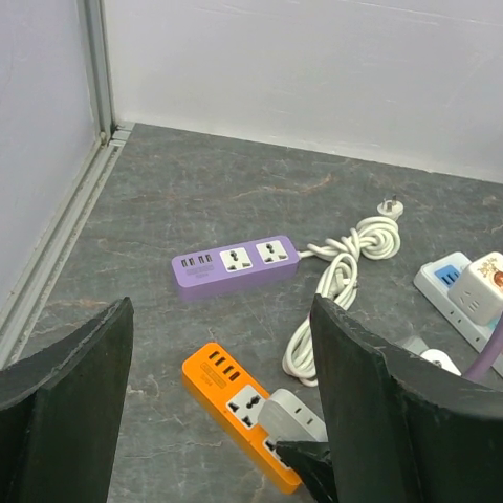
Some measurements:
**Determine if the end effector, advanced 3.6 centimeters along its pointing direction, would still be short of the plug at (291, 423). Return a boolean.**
True

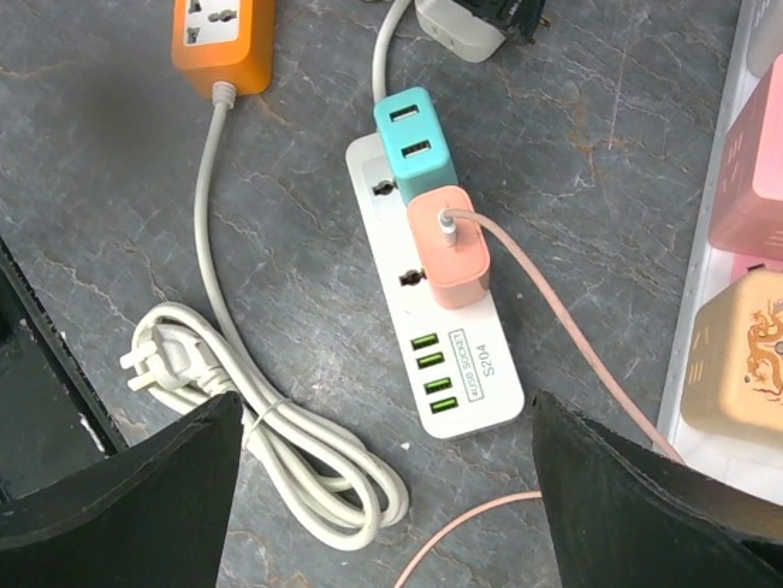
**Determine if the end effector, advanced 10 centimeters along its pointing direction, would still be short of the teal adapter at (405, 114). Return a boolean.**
True

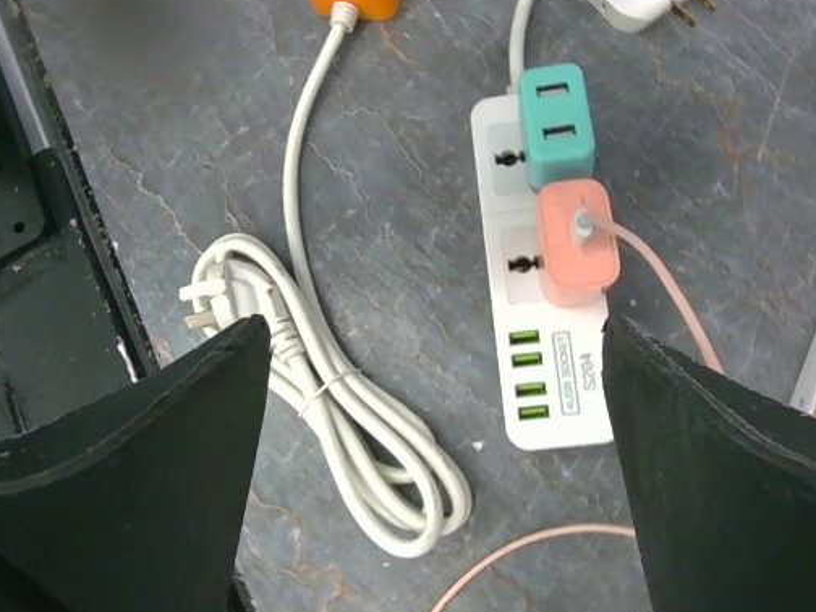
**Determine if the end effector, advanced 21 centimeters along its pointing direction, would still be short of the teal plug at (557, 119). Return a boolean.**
False

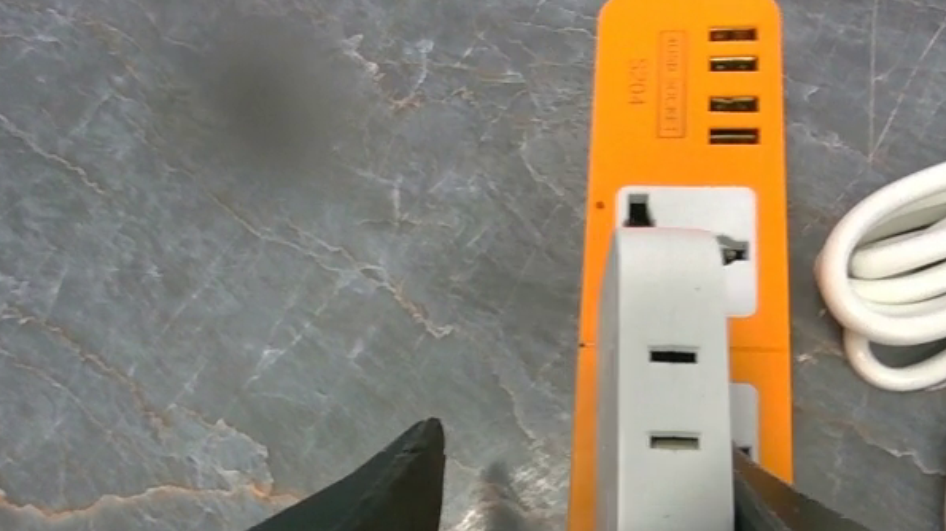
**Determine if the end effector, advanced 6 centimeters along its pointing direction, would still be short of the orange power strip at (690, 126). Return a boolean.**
True

